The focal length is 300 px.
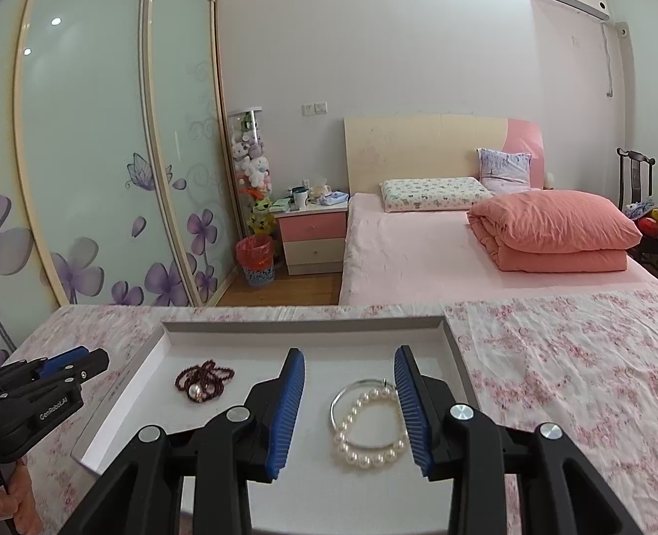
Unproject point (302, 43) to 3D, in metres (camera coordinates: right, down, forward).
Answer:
(-0.220, -1.603, 1.744)

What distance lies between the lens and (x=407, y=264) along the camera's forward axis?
3.728 feet

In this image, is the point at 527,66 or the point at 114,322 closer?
the point at 114,322

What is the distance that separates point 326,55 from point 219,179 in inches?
45.95

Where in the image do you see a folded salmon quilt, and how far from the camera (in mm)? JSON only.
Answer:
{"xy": [556, 230], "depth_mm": 862}

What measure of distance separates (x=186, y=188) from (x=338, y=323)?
1654mm

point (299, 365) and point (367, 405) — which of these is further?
point (367, 405)

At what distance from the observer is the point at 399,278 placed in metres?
1.045

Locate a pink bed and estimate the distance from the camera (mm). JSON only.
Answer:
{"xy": [449, 260], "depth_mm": 1125}

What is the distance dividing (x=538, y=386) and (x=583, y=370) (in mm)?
65

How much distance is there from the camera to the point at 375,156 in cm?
198.8

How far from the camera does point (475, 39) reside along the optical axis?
1.564m

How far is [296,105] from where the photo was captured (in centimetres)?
195.8

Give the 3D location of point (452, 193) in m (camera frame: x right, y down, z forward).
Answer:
(0.715, -0.438, 1.639)

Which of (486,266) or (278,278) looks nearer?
(486,266)

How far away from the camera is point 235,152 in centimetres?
193.1

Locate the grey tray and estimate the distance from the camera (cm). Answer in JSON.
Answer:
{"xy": [301, 326], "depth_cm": 31.1}

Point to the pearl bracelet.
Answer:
(369, 430)

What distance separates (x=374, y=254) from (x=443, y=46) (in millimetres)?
1690

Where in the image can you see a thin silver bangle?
(351,393)

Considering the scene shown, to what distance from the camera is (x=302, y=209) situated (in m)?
1.934

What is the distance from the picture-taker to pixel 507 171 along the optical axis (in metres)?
1.759
